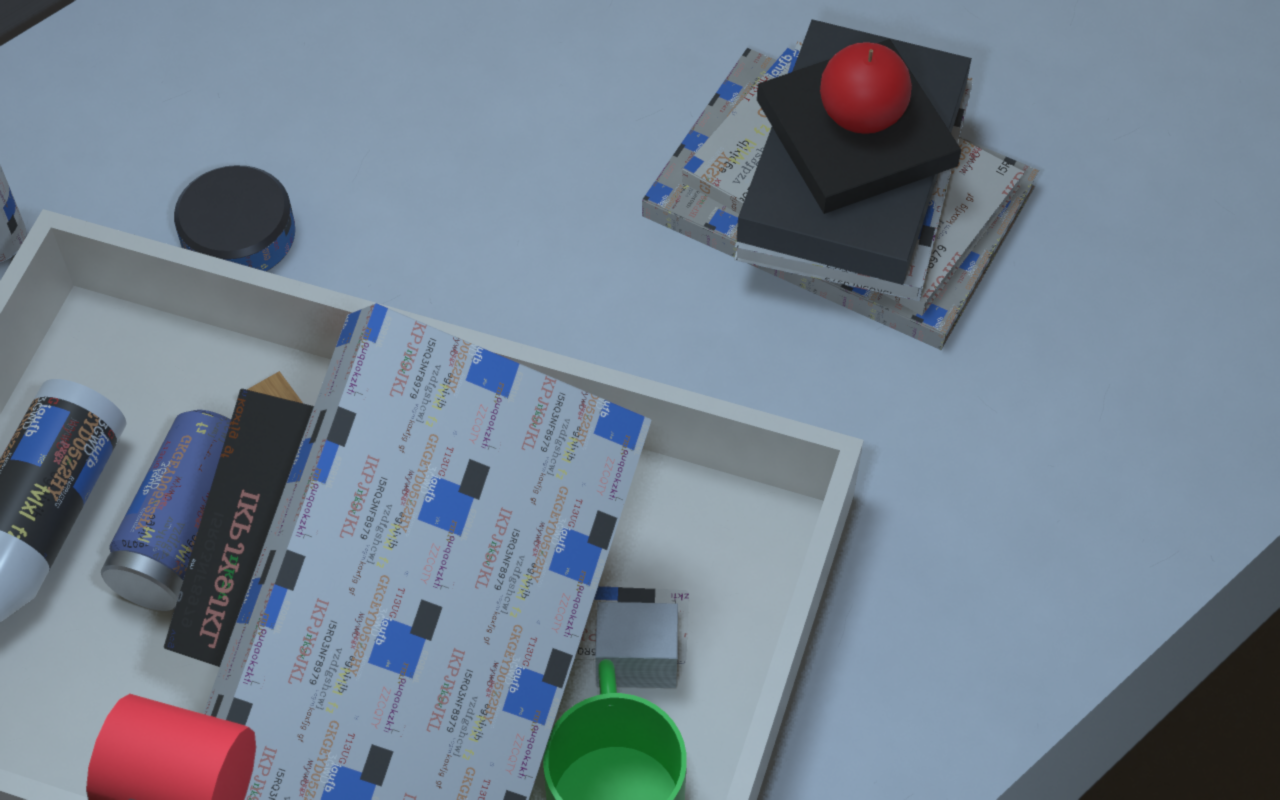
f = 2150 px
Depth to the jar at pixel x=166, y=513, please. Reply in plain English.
Maybe 5 feet.
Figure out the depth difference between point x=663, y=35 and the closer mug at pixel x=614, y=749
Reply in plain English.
Point x=663, y=35 is 1 foot farther back.
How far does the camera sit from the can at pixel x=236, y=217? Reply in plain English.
Estimated at 5 feet.
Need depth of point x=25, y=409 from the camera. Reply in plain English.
The camera is 5 feet from point x=25, y=409.
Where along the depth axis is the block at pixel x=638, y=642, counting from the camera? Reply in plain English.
Somewhere near 4 feet.
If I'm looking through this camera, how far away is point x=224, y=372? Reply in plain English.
About 5 feet.
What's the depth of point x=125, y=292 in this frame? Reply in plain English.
The camera is 5 feet from point x=125, y=292.
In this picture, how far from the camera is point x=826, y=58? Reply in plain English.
Its depth is about 5 feet.
